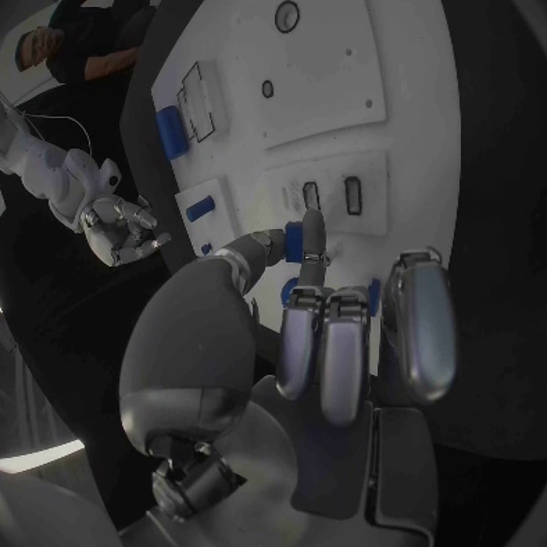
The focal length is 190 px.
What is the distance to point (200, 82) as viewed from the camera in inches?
5.95

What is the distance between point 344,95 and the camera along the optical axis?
3.93 inches

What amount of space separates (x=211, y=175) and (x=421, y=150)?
0.239 metres

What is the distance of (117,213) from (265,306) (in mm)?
285

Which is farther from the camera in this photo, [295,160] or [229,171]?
[229,171]

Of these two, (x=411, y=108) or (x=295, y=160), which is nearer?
(x=411, y=108)

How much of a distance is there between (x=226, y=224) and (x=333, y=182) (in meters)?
0.155

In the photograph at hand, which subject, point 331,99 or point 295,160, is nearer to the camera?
point 331,99

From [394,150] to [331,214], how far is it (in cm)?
6.6

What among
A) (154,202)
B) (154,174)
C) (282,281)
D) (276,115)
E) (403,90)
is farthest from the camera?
(154,202)

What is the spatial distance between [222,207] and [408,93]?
8.61 inches

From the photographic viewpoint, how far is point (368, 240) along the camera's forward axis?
0.149m

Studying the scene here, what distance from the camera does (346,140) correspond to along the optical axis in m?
0.122

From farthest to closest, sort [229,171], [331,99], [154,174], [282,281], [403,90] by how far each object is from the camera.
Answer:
1. [154,174]
2. [282,281]
3. [229,171]
4. [331,99]
5. [403,90]

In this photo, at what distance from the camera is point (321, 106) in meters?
0.113

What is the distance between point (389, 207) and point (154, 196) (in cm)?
54.6

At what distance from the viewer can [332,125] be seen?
0.116 metres

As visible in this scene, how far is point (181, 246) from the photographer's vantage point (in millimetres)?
459

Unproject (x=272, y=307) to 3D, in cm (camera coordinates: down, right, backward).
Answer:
(4.3, -0.1, -29.3)

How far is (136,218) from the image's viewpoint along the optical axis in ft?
0.849

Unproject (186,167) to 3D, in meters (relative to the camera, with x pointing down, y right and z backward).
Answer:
(-0.137, -0.141, -0.268)

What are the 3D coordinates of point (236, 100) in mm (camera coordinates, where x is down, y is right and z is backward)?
(-142, -38, -160)

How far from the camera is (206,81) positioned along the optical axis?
0.494 feet
